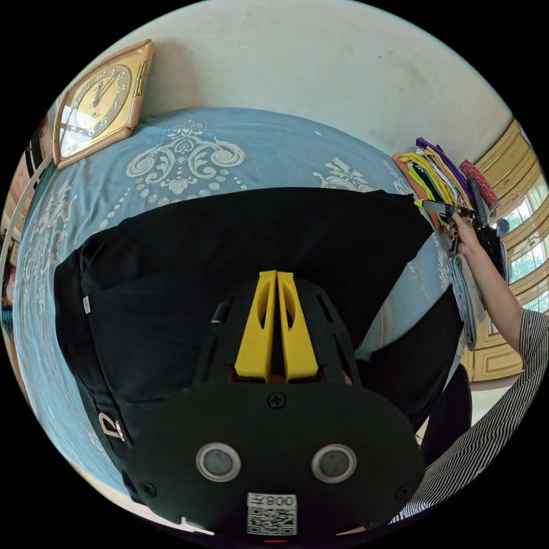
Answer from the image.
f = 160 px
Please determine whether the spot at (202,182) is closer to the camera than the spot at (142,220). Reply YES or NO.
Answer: NO.
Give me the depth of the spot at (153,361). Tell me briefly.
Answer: It's roughly 11.7 centimeters from the lens.
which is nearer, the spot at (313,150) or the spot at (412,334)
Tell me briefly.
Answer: Going with the spot at (412,334).
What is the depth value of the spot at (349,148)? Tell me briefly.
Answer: 38.7 centimeters from the camera.
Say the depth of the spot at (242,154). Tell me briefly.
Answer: I'd say 24.7 centimeters.
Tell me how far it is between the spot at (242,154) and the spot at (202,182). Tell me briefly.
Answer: Looks like 10.8 centimeters.
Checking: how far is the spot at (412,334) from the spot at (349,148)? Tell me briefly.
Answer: ~55.0 centimeters
